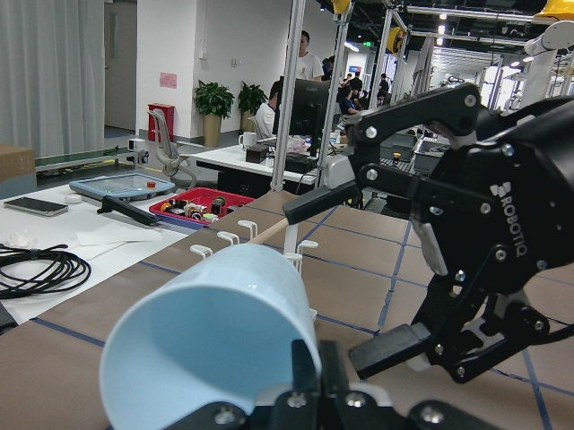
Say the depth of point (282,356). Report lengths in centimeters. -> 20.0 centimeters
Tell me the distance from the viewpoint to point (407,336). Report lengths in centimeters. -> 22.6 centimeters
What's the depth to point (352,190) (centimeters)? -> 19.5 centimeters
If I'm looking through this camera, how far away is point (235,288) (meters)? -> 0.140 meters
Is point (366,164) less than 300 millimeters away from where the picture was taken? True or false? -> True
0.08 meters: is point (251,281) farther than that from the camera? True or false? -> True
